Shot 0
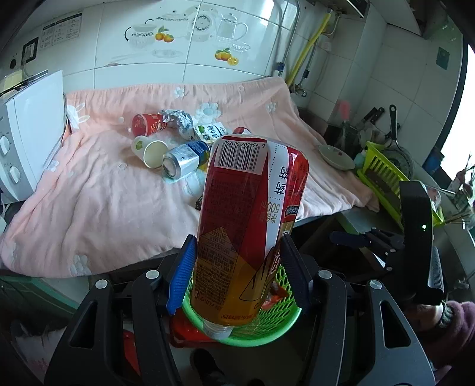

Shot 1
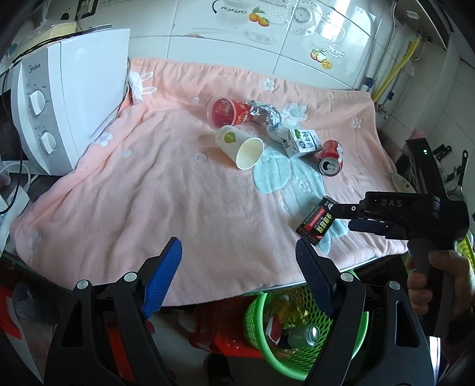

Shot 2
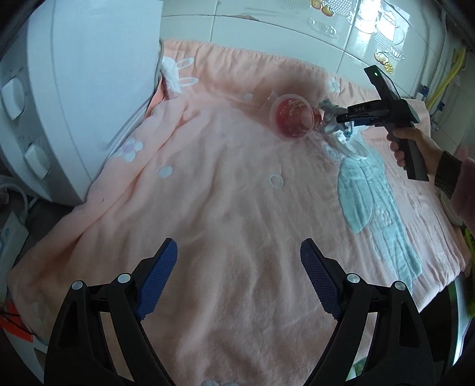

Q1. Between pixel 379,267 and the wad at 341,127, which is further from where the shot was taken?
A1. wad at 341,127

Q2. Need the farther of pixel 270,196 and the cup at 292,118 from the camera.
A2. cup at 292,118

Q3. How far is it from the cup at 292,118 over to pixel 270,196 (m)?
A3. 0.179

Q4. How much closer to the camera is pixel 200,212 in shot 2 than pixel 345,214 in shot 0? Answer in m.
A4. 0.276

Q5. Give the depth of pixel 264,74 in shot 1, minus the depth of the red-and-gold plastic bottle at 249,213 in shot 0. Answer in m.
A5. 0.371

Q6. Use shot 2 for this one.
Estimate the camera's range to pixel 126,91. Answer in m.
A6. 0.196

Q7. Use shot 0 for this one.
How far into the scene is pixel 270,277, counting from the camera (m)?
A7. 0.111

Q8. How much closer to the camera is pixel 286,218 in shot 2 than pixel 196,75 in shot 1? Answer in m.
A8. 0.210

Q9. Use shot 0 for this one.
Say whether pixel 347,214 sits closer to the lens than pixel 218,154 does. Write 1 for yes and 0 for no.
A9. 0

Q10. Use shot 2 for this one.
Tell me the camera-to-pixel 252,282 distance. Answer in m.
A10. 0.157

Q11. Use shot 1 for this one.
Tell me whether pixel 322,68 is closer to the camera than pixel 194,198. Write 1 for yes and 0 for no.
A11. 0

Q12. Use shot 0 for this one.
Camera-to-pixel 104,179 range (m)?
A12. 0.334

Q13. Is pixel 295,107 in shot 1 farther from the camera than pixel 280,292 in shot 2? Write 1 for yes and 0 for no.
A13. 1

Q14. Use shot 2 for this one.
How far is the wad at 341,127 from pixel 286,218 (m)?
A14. 0.261

